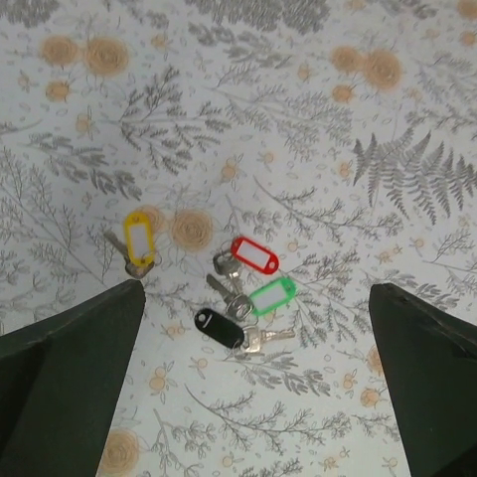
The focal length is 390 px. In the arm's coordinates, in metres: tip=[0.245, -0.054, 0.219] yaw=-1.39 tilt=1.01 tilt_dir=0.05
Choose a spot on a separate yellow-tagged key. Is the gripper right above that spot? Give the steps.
Separate yellow-tagged key: pixel (137, 228)
Going straight down, the gripper lands at: (212, 291)
Offset right in the image ≈ -0.068 m
Offset up in the image ≈ 0.057 m
Image right, in the arm's axes = (cos(yaw), sin(yaw)) = (cos(-1.39), sin(-1.39)) = (0.180, -0.984)
Image up, in the arm's axes = (-sin(yaw), cos(yaw)) = (0.984, 0.180)
Move = offset right × image right + offset up × image up = -0.068 × (0.180, -0.984) + 0.057 × (0.984, 0.180) = (0.044, 0.077) m
New position = tip + move = (0.245, -0.054) + (0.044, 0.077) = (0.289, 0.023) m
Distance to move = √(0.044² + 0.077²) = 0.089 m
Lined up (within 0.02 m)? 0.089 ≥ 0.02, so no
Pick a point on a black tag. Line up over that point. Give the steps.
Black tag: pixel (210, 322)
Going straight down, the gripper lands at: (212, 291)
Offset right in the image ≈ -0.002 m
Offset up in the image ≈ -0.027 m
Image right, in the arm's axes = (cos(yaw), sin(yaw)) = (cos(-1.39), sin(-1.39)) = (0.180, -0.984)
Image up, in the arm's axes = (-sin(yaw), cos(yaw)) = (0.984, 0.180)
Move = offset right × image right + offset up × image up = -0.002 × (0.180, -0.984) + (-0.027) × (0.984, 0.180) = (-0.027, -0.003) m
New position = tip + move = (0.245, -0.054) + (-0.027, -0.003) = (0.218, -0.057) m
Distance to move = √((-0.027)² + (-0.003)²) = 0.027 m
Lined up already (within 0.02 m)? 0.027 ≥ 0.02, so no
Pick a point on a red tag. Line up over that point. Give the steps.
Red tag: pixel (252, 253)
Going straight down, the gripper lands at: (212, 291)
Offset right in the image ≈ 0.037 m
Offset up in the image ≈ 0.035 m
Image right, in the arm's axes = (cos(yaw), sin(yaw)) = (cos(-1.39), sin(-1.39)) = (0.180, -0.984)
Image up, in the arm's axes = (-sin(yaw), cos(yaw)) = (0.984, 0.180)
Move = offset right × image right + offset up × image up = 0.037 × (0.180, -0.984) + 0.035 × (0.984, 0.180) = (0.041, -0.030) m
New position = tip + move = (0.245, -0.054) + (0.041, -0.030) = (0.286, -0.084) m
Distance to move = √(0.041² + (-0.030)²) = 0.051 m
Lined up already (within 0.02 m)? 0.051 ≥ 0.02, so no
